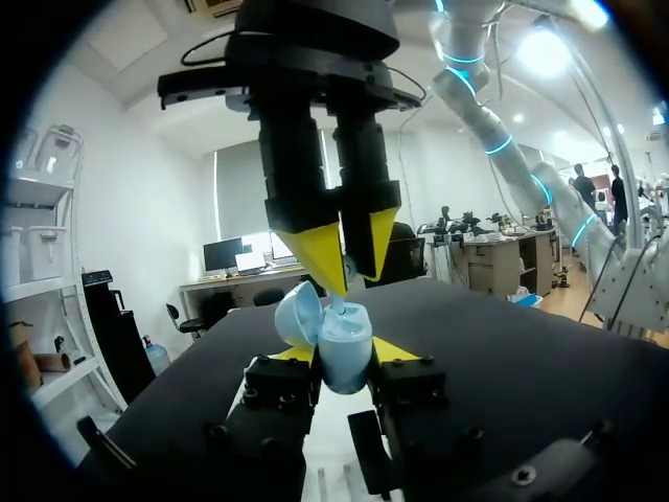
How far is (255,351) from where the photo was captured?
34.0cm

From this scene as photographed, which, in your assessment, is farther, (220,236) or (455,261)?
(220,236)

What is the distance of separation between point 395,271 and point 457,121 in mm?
2676

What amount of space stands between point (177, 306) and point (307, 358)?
2.49 meters

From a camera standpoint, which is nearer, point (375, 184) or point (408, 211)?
point (375, 184)

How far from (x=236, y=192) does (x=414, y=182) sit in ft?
7.48

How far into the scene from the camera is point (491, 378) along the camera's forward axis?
0.552 ft

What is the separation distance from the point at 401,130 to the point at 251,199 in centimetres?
219.5

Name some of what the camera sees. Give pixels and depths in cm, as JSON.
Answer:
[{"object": "light blue earbud case", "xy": [347, 350], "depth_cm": 8.7}, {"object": "small light blue earbud", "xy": [336, 306], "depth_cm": 10.4}]

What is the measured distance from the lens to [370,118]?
3.66 inches

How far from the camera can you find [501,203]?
2.61 metres

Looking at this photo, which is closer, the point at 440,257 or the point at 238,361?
the point at 238,361

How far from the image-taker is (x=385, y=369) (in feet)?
0.25

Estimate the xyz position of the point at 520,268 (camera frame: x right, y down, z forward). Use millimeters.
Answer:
(1564, 111, 1499)

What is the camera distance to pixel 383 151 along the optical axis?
9.8 cm

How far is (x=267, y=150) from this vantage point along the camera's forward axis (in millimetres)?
73

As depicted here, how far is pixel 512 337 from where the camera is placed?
0.744 feet

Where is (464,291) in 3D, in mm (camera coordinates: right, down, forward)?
(299, 88, 486)
